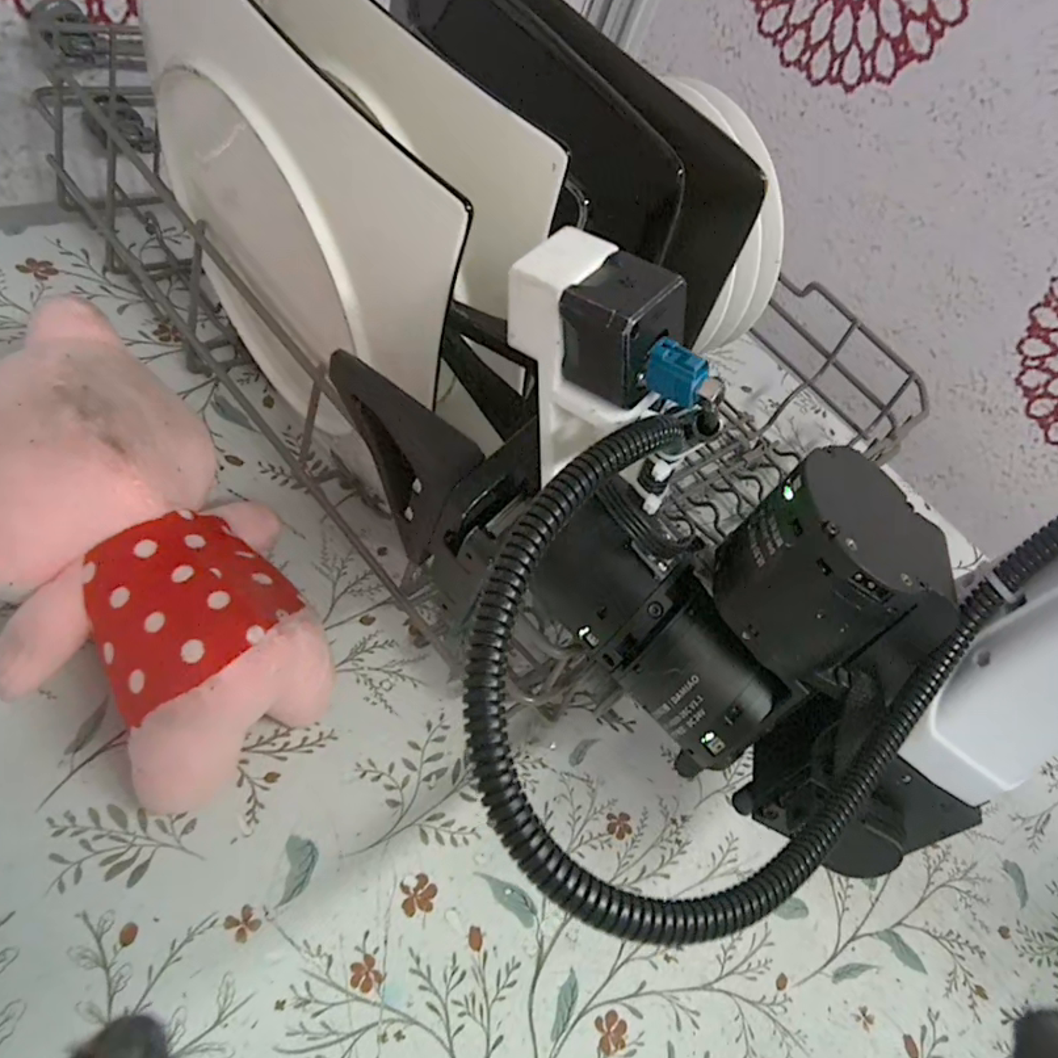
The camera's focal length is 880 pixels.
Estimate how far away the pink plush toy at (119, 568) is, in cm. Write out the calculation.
Physical size ≈ 18.7 cm
Edges: (26, 339), (212, 796)
Apparent size = √((212 − 26)² + (796 − 339)²) = 493 px
Depth = focal length × physical size / apparent size = 880 × 18.7 / 493 = 33.4 cm
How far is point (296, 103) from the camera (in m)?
0.32
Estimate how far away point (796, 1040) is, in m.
0.40
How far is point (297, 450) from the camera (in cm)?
49.2
